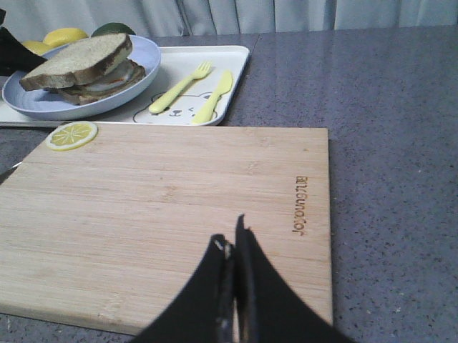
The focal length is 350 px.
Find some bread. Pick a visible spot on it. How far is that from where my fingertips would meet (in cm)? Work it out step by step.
Where the fingertips would meet: pixel (235, 259), depth ≈ 11.7 cm
Bread: pixel (88, 58), depth ≈ 46.3 cm
Forward = object depth - fingertip depth = 46.3 - 11.7 = 34.6 cm
Right of the fingertips ≈ -18.3 cm
Down from the fingertips ≈ -16.8 cm
Total distance = sqrt(forward^2 + right^2 + down^2) = sqrt(34.6^2 + (-18.3)^2 + (-16.8)^2) = 42.6 cm
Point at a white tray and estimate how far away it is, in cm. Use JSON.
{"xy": [180, 60], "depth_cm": 61.9}
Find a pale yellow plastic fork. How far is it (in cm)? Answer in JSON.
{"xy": [158, 106], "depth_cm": 47.7}
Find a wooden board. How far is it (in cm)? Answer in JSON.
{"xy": [109, 221], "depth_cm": 30.5}
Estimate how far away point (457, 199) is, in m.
0.31
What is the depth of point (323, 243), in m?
0.26
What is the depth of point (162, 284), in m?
0.25
